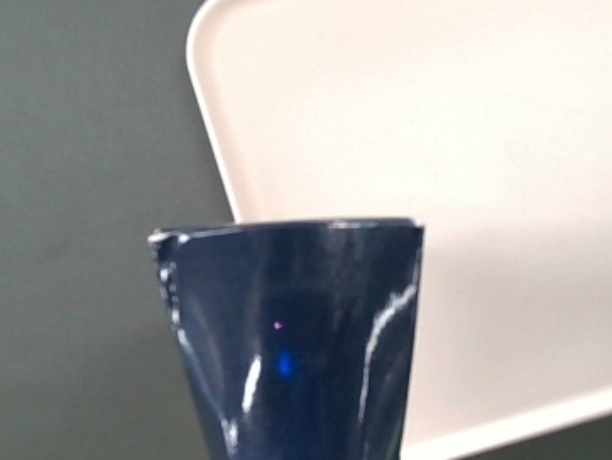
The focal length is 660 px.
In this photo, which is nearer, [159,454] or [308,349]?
[308,349]

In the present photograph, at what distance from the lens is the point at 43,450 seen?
339mm

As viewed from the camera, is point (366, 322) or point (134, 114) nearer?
point (366, 322)

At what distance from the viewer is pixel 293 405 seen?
0.320ft

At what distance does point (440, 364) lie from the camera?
32.8cm

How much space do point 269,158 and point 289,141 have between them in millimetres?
13

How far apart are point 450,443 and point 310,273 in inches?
10.44

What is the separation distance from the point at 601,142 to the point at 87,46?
0.835 feet

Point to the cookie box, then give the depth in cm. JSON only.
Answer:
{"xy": [301, 447], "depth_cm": 9.8}

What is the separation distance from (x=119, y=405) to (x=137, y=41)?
0.179 metres

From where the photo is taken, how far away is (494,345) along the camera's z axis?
0.327 meters

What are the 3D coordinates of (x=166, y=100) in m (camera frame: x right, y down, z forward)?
(-0.066, -0.061, 0.329)

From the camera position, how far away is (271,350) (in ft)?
0.320

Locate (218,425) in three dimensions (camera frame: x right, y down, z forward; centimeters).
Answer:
(-1.4, 3.1, 10.2)

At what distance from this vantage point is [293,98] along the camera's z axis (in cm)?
32.5

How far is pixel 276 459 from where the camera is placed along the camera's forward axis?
0.098 metres

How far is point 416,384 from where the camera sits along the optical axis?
32.9 cm
